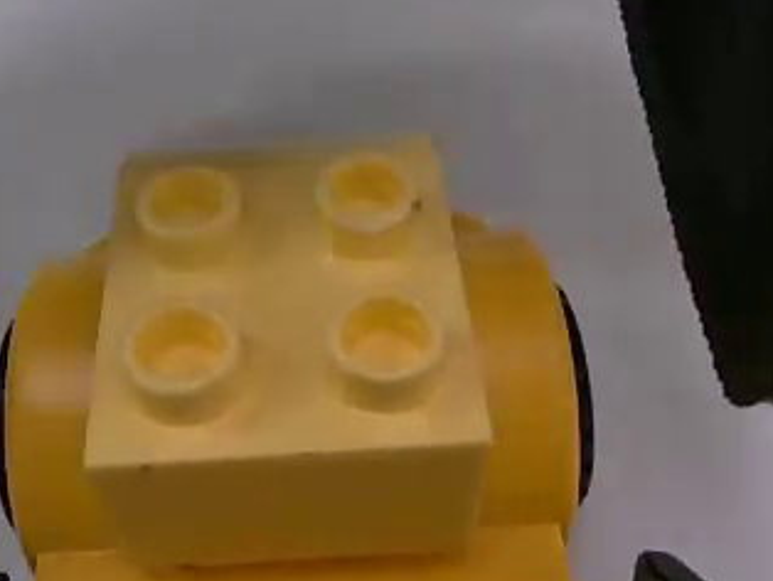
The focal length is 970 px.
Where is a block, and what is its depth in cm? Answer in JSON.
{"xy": [289, 404], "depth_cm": 7.9}
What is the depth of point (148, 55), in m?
0.170
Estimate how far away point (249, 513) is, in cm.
8.2
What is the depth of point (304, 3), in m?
0.177
